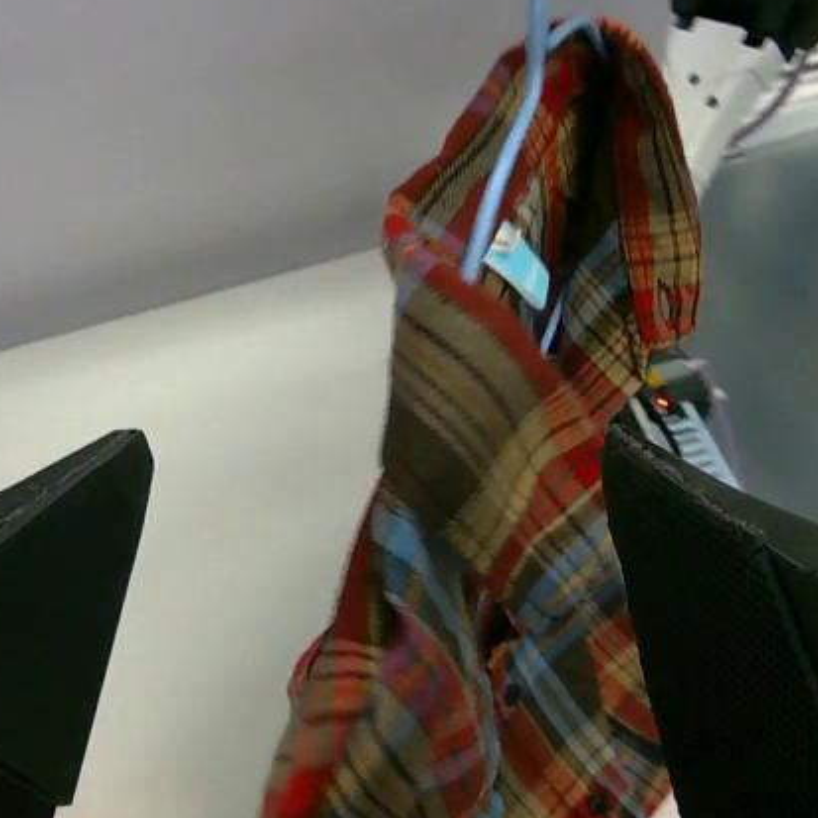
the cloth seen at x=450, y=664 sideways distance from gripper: right: 2 cm
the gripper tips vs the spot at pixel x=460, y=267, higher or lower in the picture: lower
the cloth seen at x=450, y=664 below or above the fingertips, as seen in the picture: below
